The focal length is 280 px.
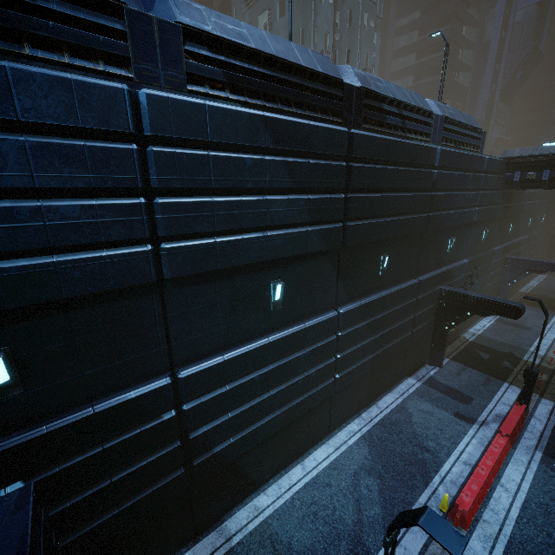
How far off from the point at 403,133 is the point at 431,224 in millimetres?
4482

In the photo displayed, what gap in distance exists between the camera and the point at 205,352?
23.7 ft

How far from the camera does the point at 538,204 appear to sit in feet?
83.6

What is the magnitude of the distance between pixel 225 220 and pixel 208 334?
2.93 meters

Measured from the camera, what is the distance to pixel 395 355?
14.4m

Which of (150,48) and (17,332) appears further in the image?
(150,48)

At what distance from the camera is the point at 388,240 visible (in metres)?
11.5

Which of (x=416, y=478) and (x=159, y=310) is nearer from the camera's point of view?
(x=159, y=310)

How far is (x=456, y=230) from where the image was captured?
51.4 feet

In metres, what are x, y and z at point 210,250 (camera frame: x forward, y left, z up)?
(6.44, 1.56, 0.63)

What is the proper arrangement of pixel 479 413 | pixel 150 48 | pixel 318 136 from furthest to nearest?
pixel 479 413, pixel 318 136, pixel 150 48

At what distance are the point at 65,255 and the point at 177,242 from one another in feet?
6.42

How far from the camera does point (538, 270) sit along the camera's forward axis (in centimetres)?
2130

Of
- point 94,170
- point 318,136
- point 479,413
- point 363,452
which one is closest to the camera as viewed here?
point 94,170

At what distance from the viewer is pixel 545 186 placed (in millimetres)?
16719

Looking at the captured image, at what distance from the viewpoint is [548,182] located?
16562mm

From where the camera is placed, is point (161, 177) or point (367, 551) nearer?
point (161, 177)

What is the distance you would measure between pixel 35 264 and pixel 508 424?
640 inches

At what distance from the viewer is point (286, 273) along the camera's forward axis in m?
8.38

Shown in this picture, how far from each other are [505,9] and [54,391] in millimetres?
64335

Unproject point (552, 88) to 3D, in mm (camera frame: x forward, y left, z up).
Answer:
(52938, -52524, 35981)

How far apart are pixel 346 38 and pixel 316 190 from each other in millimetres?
27941

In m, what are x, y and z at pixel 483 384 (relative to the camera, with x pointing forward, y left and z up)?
(15.08, -11.19, -5.82)
